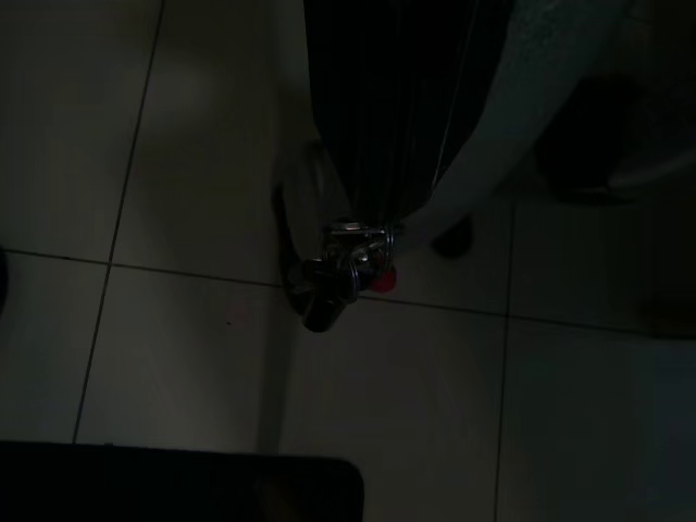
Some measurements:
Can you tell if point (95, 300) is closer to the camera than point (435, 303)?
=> Yes.
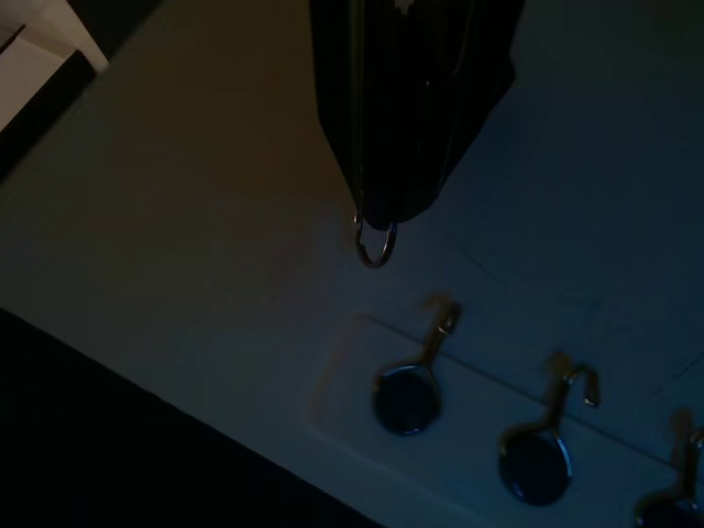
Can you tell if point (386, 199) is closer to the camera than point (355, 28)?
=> No.
